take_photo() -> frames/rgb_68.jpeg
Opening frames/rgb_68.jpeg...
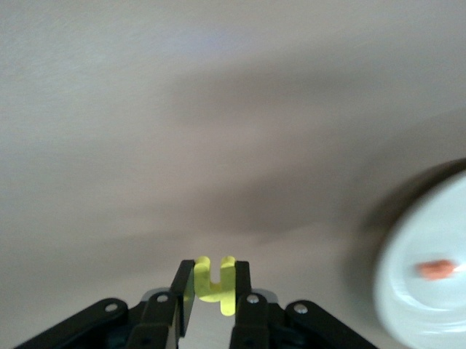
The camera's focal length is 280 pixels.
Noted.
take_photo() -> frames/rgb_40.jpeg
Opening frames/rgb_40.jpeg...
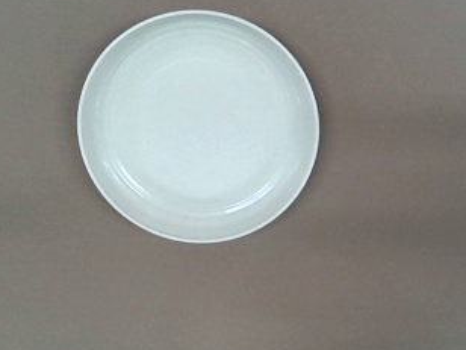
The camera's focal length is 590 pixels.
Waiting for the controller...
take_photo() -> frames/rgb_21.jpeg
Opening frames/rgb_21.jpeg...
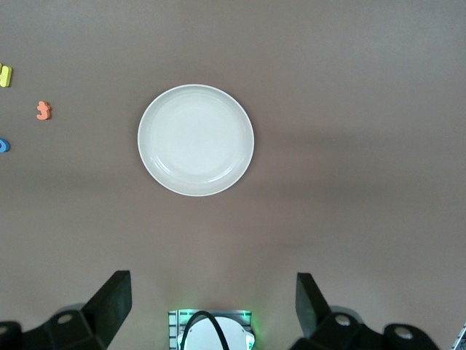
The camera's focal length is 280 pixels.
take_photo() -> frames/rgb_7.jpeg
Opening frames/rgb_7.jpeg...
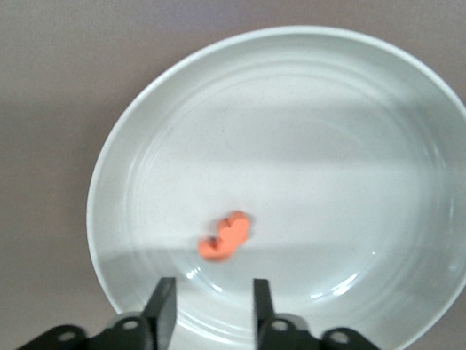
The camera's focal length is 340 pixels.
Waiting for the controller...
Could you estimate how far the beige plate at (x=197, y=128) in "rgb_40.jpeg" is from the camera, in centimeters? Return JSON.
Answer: {"value_cm": 50.8}
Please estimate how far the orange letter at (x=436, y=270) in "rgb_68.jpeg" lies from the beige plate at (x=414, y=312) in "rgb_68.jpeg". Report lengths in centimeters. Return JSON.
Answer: {"value_cm": 4.9}
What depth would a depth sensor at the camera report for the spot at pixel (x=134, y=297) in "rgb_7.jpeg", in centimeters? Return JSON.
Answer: {"value_cm": 18.8}
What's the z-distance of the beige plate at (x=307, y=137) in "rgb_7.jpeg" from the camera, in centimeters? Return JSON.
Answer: {"value_cm": 17.2}
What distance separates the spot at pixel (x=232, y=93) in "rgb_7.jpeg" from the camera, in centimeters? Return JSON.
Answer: {"value_cm": 16.1}
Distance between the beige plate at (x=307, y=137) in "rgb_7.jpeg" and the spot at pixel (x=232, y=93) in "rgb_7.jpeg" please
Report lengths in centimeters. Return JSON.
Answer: {"value_cm": 4.4}
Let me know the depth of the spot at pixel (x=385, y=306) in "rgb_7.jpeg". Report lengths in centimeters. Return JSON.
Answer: {"value_cm": 20.0}
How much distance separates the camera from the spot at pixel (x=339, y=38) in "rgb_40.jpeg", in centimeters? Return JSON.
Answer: {"value_cm": 48.6}
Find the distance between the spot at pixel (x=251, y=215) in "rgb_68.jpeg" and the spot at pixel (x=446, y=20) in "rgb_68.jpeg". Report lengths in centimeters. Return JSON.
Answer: {"value_cm": 18.8}
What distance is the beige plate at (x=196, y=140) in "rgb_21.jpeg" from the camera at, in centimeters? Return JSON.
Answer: {"value_cm": 50.2}
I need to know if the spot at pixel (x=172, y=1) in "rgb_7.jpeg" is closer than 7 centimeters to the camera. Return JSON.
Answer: {"value": false}
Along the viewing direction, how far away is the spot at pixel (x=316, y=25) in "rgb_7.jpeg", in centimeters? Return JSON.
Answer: {"value_cm": 16.1}
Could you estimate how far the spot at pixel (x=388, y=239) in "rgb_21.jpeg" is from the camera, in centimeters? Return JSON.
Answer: {"value_cm": 61.6}
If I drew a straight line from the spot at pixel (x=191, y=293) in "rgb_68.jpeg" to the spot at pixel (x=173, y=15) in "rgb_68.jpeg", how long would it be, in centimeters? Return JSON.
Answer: {"value_cm": 16.4}
